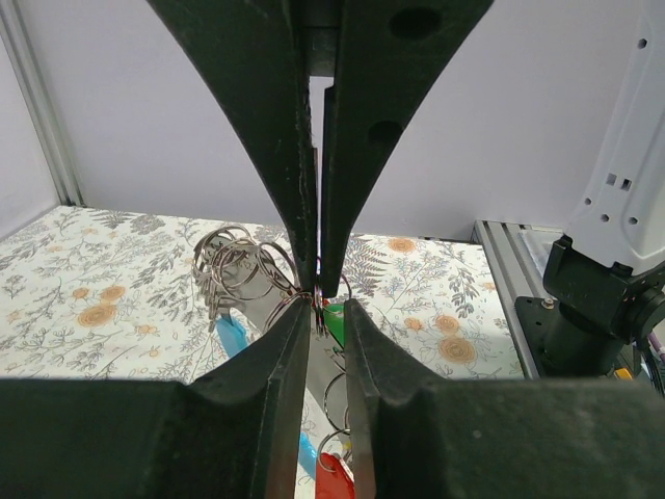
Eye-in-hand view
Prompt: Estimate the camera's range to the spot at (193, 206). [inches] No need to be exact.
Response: Approximately 29 in

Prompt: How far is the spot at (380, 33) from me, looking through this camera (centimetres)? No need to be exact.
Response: Approximately 6 cm

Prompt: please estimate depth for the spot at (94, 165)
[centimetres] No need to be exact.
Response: Approximately 72 cm

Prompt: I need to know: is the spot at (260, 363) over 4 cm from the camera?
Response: Yep

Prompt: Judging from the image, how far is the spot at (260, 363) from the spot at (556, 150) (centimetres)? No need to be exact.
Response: Approximately 66 cm

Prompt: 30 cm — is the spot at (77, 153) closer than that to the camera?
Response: Nope

